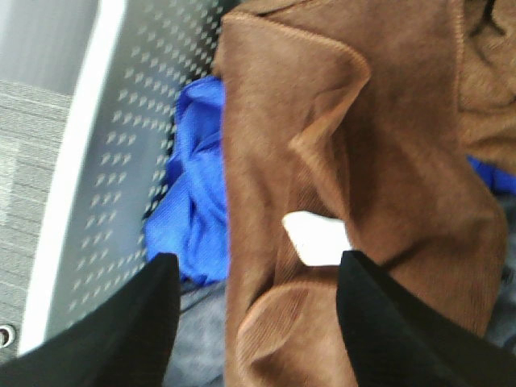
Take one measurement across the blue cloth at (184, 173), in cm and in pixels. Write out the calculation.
Actual span ≈ 12.3 cm
Opposite edges: (183, 87), (186, 279)
Span in the image = √((186 − 183)² + (279 − 87)²) = 192 px
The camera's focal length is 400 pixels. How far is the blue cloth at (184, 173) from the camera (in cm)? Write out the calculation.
Distance = focal length × actual span ÷ span in the image = 400 × 12.3 ÷ 192 = 25.6 cm
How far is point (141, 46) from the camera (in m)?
0.190
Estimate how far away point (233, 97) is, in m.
0.226
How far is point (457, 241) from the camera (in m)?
0.214
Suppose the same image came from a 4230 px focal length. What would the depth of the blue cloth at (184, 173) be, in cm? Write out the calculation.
Distance = focal length × actual span ÷ span in the image = 4230 × 12.3 ÷ 192 = 271.0 cm
